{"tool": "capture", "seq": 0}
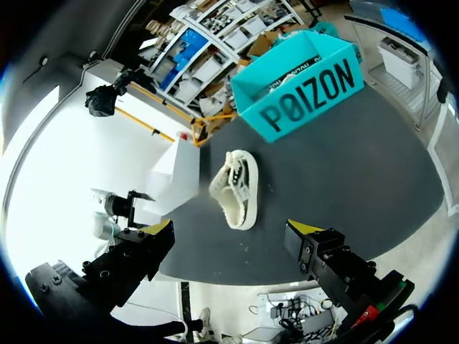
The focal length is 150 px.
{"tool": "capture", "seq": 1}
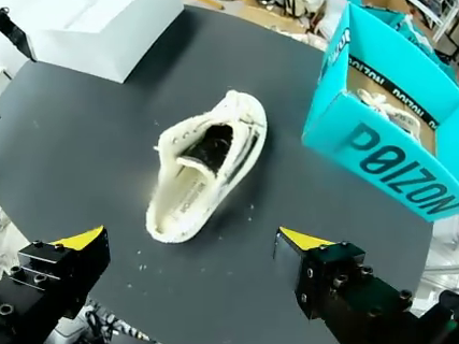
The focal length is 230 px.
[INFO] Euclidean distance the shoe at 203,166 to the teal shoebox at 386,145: 26.6 cm
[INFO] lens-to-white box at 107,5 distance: 47.4 cm
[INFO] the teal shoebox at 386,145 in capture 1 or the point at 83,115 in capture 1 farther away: the point at 83,115 in capture 1
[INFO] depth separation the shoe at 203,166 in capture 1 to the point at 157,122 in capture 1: 10.8 cm
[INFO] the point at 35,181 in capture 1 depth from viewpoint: 32.6 cm
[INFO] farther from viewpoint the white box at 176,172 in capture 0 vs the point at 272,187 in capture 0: the white box at 176,172 in capture 0
